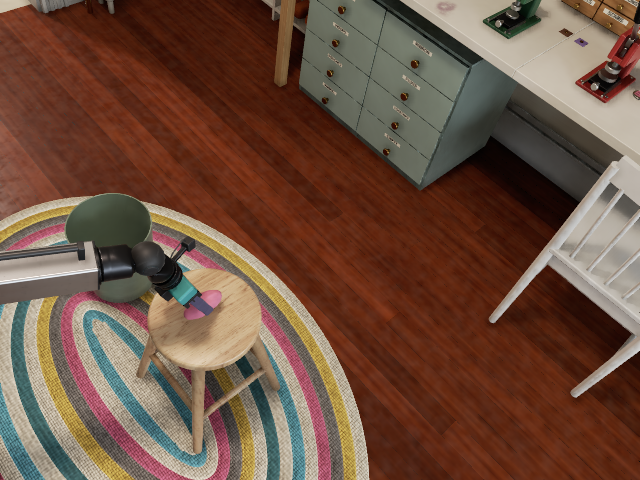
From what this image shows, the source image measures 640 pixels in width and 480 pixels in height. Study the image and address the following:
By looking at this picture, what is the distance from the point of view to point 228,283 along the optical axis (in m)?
1.540

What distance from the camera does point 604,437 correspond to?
6.277 feet

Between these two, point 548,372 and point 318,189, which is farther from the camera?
point 318,189

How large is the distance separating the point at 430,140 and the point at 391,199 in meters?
0.308

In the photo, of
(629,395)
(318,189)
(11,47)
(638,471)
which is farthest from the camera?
(11,47)

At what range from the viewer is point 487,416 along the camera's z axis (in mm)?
1900

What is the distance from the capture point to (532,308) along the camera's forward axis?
2.182m

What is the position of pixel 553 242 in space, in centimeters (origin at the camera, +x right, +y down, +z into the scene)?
(72.2, 0.8, 175.5)

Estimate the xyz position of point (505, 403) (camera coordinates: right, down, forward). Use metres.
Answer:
(0.633, 0.558, 1.936)

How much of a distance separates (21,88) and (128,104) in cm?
46.5

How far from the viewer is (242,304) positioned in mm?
1509

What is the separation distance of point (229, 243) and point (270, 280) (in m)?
0.223

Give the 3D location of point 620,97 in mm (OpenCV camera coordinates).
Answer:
(899, -426, 1698)

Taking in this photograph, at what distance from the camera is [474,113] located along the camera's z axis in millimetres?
2275

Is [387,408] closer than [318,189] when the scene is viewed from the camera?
Yes

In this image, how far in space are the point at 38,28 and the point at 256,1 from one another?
1.121 m

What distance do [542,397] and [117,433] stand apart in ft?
4.612

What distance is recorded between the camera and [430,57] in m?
2.037

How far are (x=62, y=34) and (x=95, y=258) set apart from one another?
6.824 ft

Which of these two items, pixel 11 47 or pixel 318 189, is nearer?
pixel 318 189

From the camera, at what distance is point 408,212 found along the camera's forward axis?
238.1 centimetres

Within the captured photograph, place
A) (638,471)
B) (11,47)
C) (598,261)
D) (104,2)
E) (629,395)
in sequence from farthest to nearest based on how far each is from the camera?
1. (104,2)
2. (11,47)
3. (629,395)
4. (638,471)
5. (598,261)

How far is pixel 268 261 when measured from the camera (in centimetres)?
214.2
